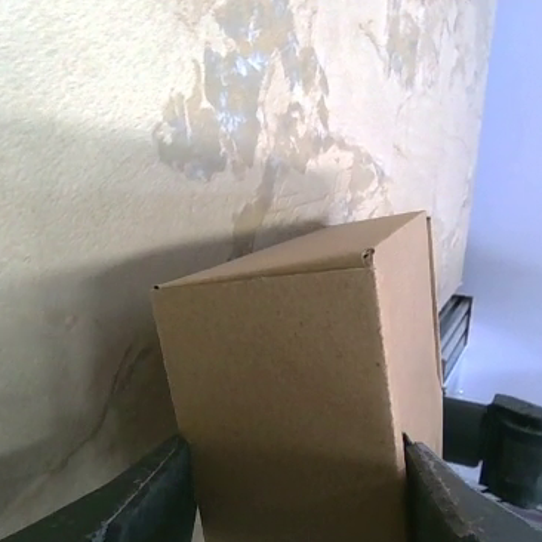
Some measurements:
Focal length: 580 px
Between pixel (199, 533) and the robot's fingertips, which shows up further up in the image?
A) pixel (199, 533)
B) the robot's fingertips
B
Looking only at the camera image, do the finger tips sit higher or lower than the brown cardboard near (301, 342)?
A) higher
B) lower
B
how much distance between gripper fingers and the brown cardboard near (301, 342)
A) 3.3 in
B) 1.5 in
B
